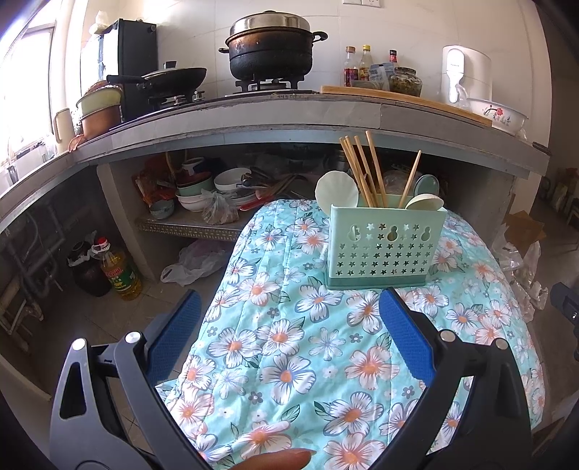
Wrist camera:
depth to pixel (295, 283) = 35 cm
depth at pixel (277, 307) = 32 cm
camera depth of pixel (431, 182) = 29 cm
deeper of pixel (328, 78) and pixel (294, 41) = pixel (328, 78)
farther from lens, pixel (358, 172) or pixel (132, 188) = pixel (132, 188)
